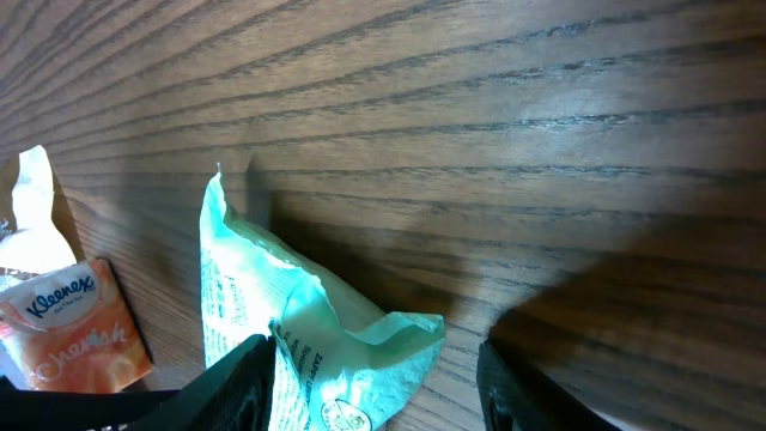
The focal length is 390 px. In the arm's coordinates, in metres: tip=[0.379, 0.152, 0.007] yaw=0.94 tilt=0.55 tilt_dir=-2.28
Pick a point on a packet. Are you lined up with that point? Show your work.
Packet: at (357, 353)
Spot straight below the gripper: (378, 356)
Gap right in the picture ≈ -0.001 m
Gap up in the picture ≈ 0.006 m
Picture right, in the arm's axes = (cos(yaw), sin(yaw)) = (cos(0.94), sin(0.94)) = (0.590, 0.808)
Picture up, in the arm's axes = (-sin(yaw), cos(yaw)) = (-0.808, 0.590)
Move = gap right × picture right + gap up × picture up = -0.001 × (0.590, 0.808) + 0.006 × (-0.808, 0.590) = (-0.005, 0.003) m
Goal = tip + move = (0.379, 0.152) + (-0.005, 0.003) = (0.374, 0.155) m
Distance to move = √((-0.005)² + 0.003²) = 0.006 m
Lined up (within 0.02 m)? 0.006 < 0.02, so yes
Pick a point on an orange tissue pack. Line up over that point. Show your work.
Orange tissue pack: at (70, 337)
Spot straight below the gripper: (378, 356)
Gap right in the picture ≈ -0.184 m
Gap up in the picture ≈ -0.069 m, ignoring height (the point only appears above the landing spot because of the viewpoint)
Picture right, in the arm's axes = (cos(yaw), sin(yaw)) = (cos(0.94), sin(0.94)) = (0.590, 0.808)
Picture up, in the arm's axes = (-sin(yaw), cos(yaw)) = (-0.808, 0.590)
Move = gap right × picture right + gap up × picture up = -0.184 × (0.590, 0.808) + (-0.069) × (-0.808, 0.590) = (-0.053, -0.189) m
Goal = tip + move = (0.379, 0.152) + (-0.053, -0.189) = (0.326, -0.037) m
Distance to move = √((-0.053)² + (-0.189)²) = 0.196 m
Lined up before the move (within 0.02 m)? 0.196 ≥ 0.02, so no
